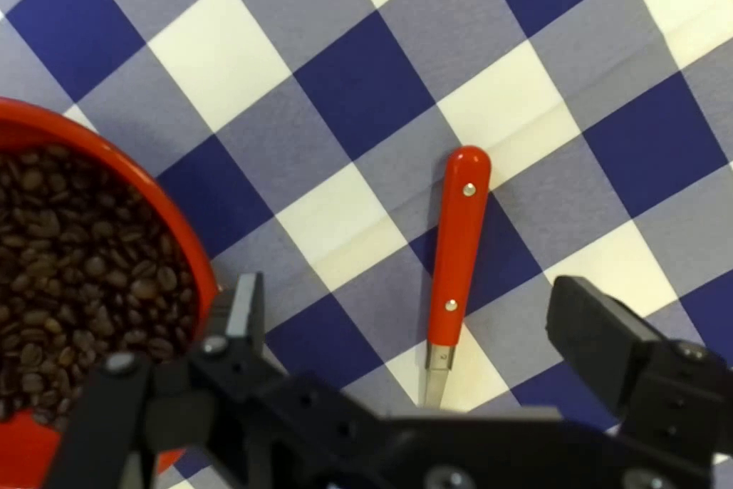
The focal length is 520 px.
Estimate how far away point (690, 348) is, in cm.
11.8
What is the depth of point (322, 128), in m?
0.22
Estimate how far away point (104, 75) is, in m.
0.22
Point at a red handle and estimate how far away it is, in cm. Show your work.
Location: (468, 167)
Edge pixels: (446, 345), (471, 146)
Apparent size = √((471 - 446)² + (345 - 146)²) = 201 px
Real size ≈ 8.9 cm
Distance = focal length · real size / apparent size = 520 · 8.9 / 201 = 23.0 cm
